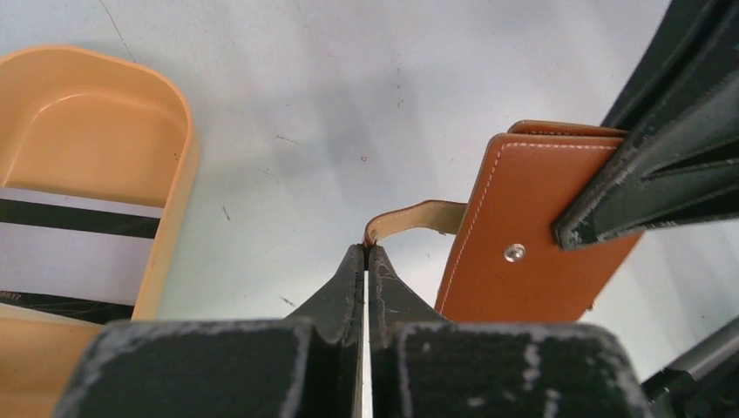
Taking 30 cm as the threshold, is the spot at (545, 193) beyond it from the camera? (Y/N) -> N
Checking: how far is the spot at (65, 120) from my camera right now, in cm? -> Roughly 22.6 cm.
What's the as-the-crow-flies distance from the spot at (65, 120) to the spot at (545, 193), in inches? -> Close to 10.6 in.
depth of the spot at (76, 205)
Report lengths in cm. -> Roughly 21.1 cm from the viewpoint.
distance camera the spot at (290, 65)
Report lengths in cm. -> Looks like 28.2 cm.
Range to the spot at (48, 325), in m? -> Its depth is about 0.202 m.
